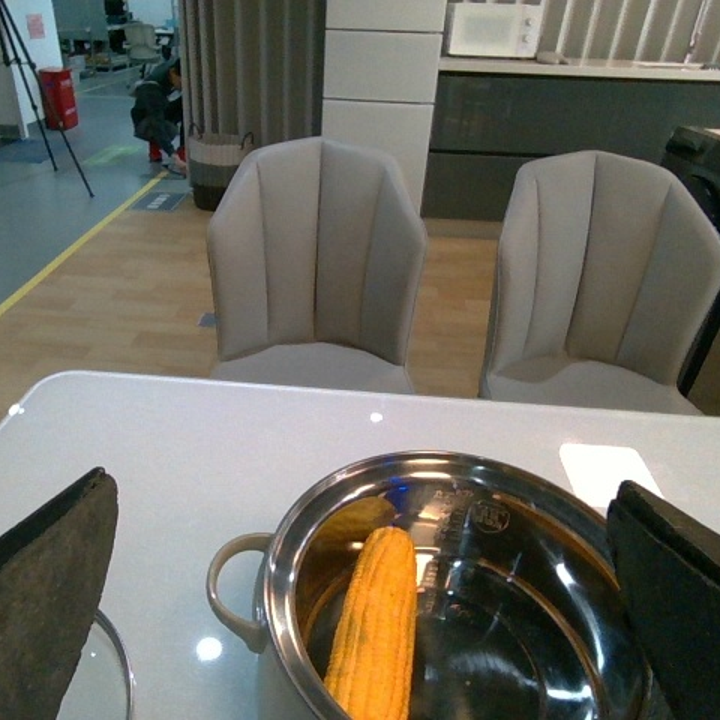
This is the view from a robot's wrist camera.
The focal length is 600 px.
Horizontally speaking, is the pot at (276, 570) right of the tool tip? Reply YES or NO.

NO

How much should the end effector move right or left, up or down, and forward or back to get to the corn at (374, 629)? A rough figure will do.

33 millimetres to the right, 242 millimetres down, 152 millimetres forward

Along the gripper's forward direction, how far do the fingertips have left to the pot at (276, 570)? A rough figure will do.

~179 millimetres

